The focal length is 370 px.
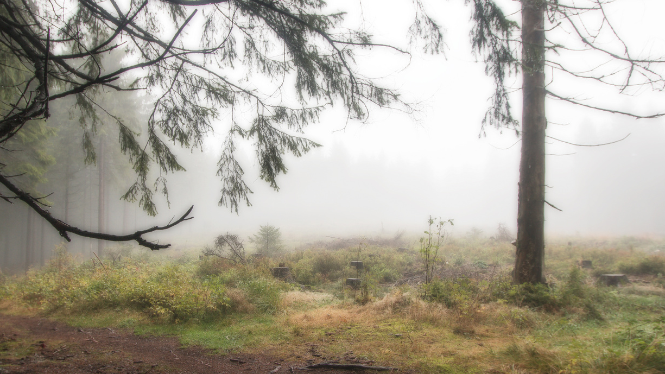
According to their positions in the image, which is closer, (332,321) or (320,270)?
(332,321)

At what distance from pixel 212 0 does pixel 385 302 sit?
18.1 feet

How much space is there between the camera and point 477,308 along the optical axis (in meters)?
6.20

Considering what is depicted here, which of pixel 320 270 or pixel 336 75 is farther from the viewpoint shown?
pixel 320 270

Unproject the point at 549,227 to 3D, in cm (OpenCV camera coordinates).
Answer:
(2711, 554, 4937)

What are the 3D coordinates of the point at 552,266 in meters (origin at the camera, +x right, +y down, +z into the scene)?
(6.60, 2.51, 11.76)

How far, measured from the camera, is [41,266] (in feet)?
55.6

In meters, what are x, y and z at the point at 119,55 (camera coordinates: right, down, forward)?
(-11.99, -7.26, 19.85)

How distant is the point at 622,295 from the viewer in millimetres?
7646

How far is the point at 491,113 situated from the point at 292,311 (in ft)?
15.5

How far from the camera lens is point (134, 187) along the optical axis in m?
4.27

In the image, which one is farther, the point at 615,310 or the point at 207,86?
the point at 615,310

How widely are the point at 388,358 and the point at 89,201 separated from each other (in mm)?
32860

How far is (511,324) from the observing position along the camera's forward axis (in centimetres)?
558

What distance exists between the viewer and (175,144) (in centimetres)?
456

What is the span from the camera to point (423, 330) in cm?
545

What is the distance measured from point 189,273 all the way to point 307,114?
23.5ft

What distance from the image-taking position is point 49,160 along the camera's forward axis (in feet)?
44.5

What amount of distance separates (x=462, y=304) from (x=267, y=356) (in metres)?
3.44

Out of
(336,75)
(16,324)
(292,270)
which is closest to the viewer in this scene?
(336,75)

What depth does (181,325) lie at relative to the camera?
19.5ft

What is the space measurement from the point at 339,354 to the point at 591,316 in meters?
4.24

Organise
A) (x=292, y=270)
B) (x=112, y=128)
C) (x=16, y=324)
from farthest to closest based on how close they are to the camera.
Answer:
(x=112, y=128)
(x=292, y=270)
(x=16, y=324)
